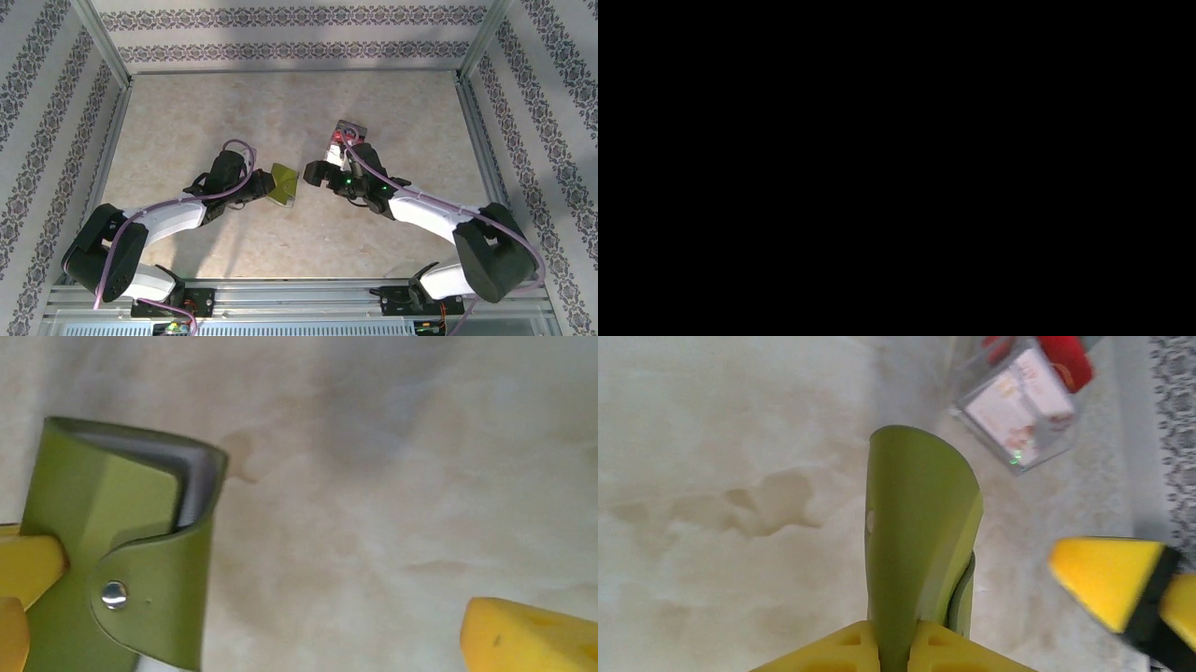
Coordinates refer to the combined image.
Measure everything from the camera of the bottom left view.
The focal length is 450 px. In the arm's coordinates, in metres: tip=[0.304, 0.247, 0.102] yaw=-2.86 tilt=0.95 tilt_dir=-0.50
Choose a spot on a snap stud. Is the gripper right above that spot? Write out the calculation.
Snap stud: pixel (116, 595)
Where the gripper would land: (424, 580)
Offset right in the image ≈ -0.081 m
Offset up in the image ≈ -0.005 m
Image right, in the arm's axes = (cos(yaw), sin(yaw)) = (cos(-2.86), sin(-2.86)) = (-0.961, -0.278)
Image up, in the arm's axes = (-sin(yaw), cos(yaw)) = (0.278, -0.961)
Move = offset right × image right + offset up × image up = -0.081 × (-0.961, -0.278) + (-0.005) × (0.278, -0.961) = (0.076, 0.027) m
Target = tip + move = (0.304, 0.247) + (0.076, 0.027) = (0.380, 0.274) m
Length of the move = √(0.076² + 0.027²) = 0.081 m
Lined up (within 0.02 m)? 0.081 ≥ 0.02, so no
